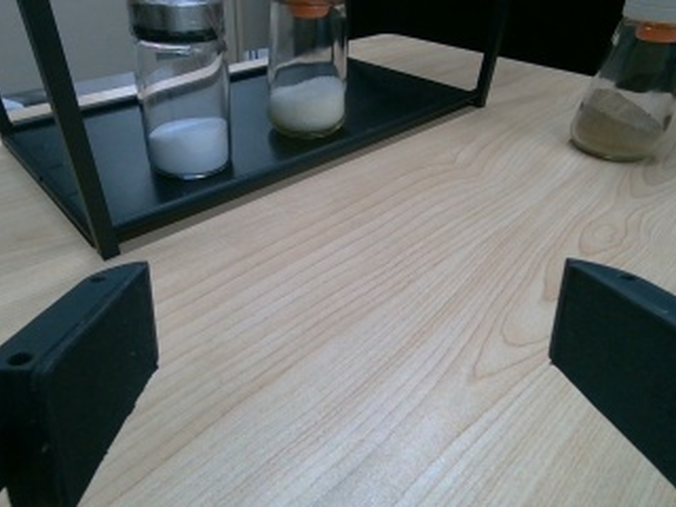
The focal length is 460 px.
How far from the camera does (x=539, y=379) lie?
0.21 metres

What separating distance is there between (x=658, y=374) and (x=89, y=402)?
0.291 feet

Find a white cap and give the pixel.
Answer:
(674, 9)

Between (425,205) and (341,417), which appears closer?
(341,417)

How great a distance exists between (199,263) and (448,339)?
139mm

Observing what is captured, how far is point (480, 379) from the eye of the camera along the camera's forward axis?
20.4cm

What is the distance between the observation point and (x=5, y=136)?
1.138 ft

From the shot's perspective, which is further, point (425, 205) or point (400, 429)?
point (425, 205)

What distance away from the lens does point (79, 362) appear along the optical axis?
2.55 inches

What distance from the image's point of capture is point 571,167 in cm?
38.6

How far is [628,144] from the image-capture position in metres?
0.38

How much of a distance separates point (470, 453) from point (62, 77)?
8.82 inches

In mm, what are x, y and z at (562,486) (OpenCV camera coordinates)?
(79, 83, 168)

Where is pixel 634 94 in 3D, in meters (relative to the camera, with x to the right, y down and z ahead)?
(0.225, -0.122, 0.365)

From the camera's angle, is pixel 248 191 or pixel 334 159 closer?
pixel 248 191

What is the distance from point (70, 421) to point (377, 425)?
5.39 inches

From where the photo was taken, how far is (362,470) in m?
0.17

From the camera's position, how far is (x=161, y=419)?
0.17 meters
